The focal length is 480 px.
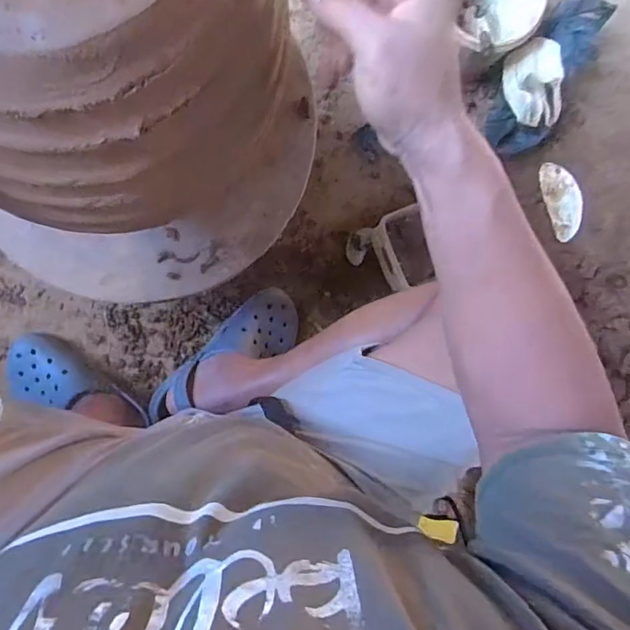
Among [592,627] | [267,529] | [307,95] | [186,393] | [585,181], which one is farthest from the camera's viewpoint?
[585,181]

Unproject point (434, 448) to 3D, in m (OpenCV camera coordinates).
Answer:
(0.126, 0.143, 0.543)

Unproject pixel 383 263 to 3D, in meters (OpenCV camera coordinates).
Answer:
(0.109, -0.085, 0.808)

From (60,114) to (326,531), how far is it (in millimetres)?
271

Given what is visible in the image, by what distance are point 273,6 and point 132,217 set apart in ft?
0.540

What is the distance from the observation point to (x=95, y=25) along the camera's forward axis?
8.32 inches

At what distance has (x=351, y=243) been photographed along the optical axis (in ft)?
2.758

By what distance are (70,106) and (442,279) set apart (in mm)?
270

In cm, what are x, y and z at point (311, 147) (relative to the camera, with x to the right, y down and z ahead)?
(-0.5, -19.4, 55.4)

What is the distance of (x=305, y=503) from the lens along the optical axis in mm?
315

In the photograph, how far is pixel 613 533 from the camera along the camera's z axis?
266 mm

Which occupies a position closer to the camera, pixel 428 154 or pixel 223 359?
pixel 428 154

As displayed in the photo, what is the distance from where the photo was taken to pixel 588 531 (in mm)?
265

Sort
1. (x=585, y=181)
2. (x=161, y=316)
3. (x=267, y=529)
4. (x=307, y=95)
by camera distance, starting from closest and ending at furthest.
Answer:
1. (x=267, y=529)
2. (x=307, y=95)
3. (x=161, y=316)
4. (x=585, y=181)

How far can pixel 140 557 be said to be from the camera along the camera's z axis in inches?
10.11

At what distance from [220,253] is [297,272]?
31.1cm

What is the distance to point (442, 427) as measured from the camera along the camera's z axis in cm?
53.0

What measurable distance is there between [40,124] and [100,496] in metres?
0.235

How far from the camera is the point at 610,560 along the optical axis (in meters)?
0.246

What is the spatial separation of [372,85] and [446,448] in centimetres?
37.9

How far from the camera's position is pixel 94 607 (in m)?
0.219

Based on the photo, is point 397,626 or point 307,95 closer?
point 397,626

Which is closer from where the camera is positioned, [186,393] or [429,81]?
[429,81]
